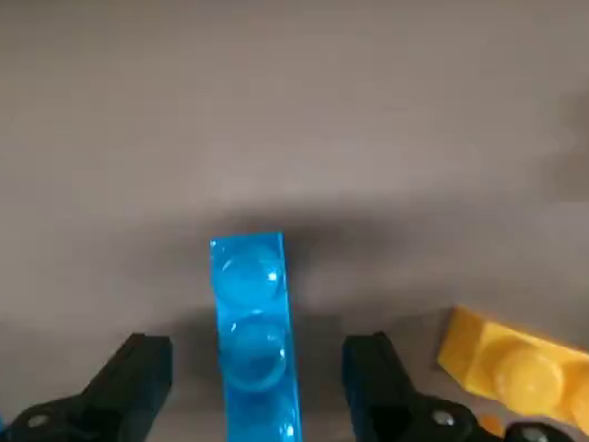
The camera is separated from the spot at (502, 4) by 22.1 centimeters.
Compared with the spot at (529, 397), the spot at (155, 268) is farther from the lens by 5.7 centimeters.
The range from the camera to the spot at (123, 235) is 22.2 centimeters.
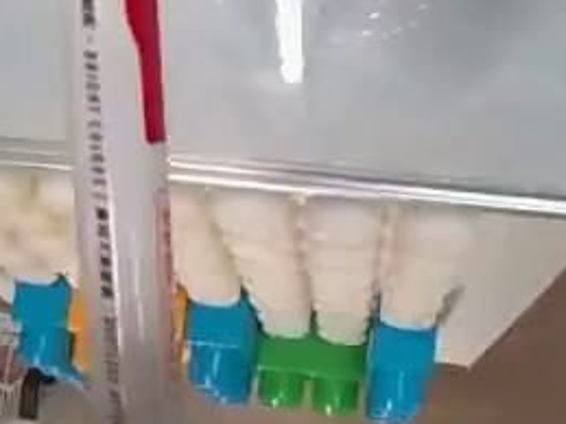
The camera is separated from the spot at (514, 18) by 18.5 centimeters.
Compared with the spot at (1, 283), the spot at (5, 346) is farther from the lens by 44.6 centimeters.
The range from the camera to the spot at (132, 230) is 10.4 centimeters.
